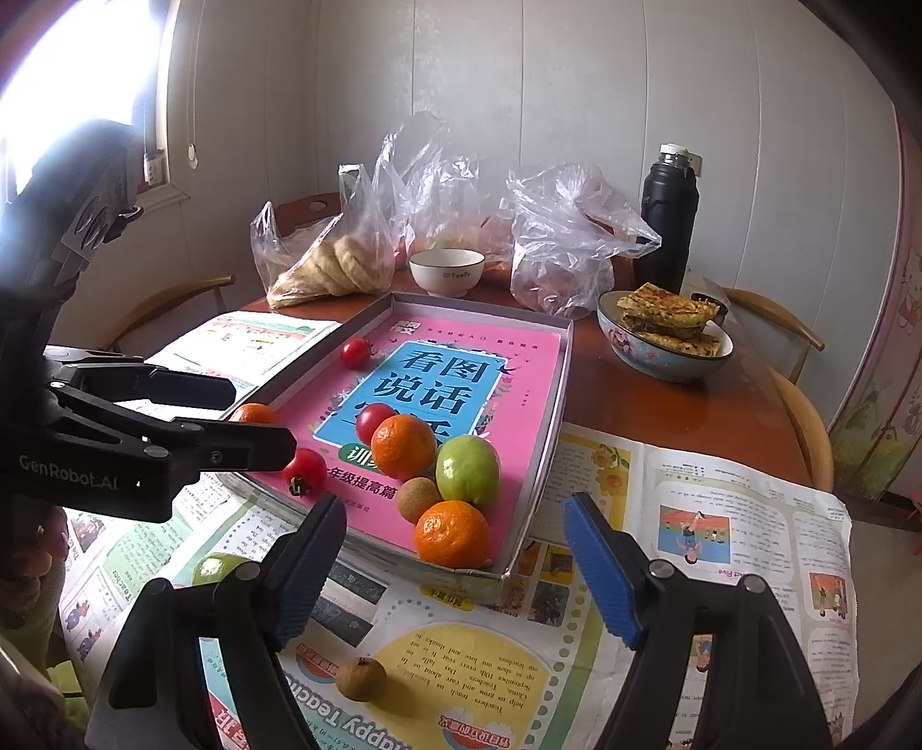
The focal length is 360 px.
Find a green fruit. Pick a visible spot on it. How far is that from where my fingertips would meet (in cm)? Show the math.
Where the fingertips would meet: at (460, 501), depth ≈ 12.9 cm
Green fruit: at (468, 462), depth ≈ 19.0 cm
Ahead = object depth − fingertip depth = 19.0 − 12.9 = 6.1 cm
Right of the fingertips ≈ 0.5 cm
Down from the fingertips ≈ -0.5 cm
Total distance = √(ahead² + right² + down²) = √(6.1² + 0.5² + (-0.5)²) = 6.1 cm
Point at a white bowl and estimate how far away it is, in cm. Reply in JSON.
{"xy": [443, 272], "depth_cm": 46.4}
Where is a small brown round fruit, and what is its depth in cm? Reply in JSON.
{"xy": [360, 678], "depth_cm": 11.7}
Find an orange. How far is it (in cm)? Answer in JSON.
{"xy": [453, 532], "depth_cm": 15.8}
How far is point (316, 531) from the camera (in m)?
0.092
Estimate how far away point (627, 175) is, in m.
0.833
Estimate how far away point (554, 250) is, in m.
0.402
